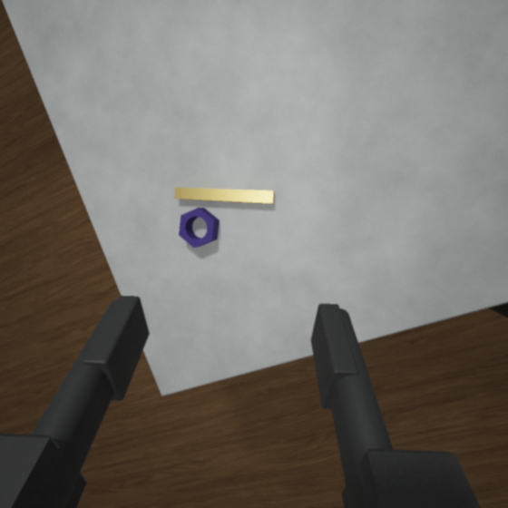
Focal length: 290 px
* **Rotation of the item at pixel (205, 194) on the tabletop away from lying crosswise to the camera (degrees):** 3
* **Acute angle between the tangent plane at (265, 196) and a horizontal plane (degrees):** 0
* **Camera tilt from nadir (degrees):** 13
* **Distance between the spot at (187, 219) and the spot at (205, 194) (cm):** 3.4
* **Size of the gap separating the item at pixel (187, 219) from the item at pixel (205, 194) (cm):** 0.9
